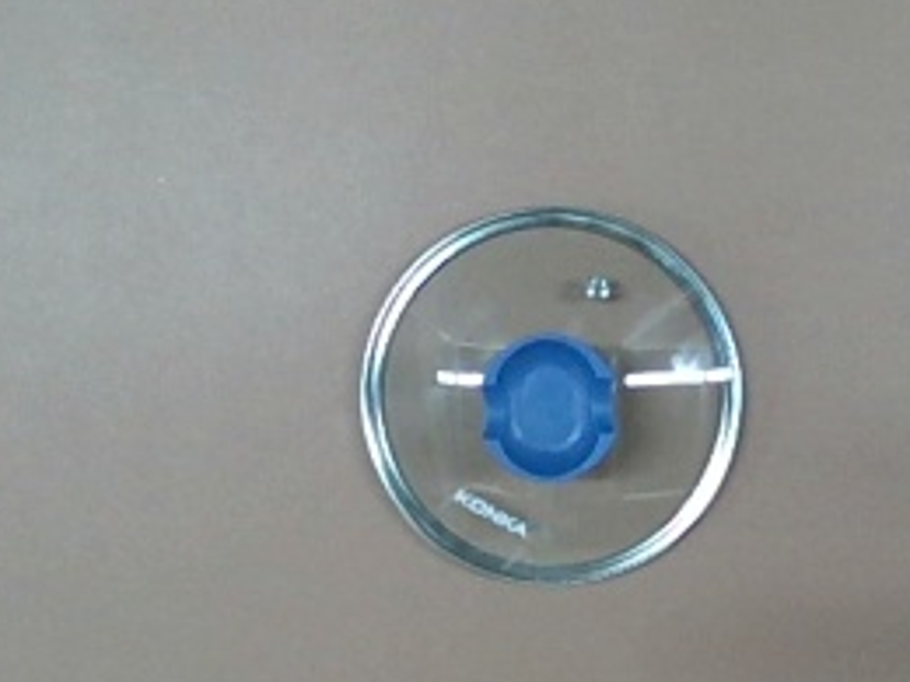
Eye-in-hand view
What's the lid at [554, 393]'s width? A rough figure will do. 0.17 metres
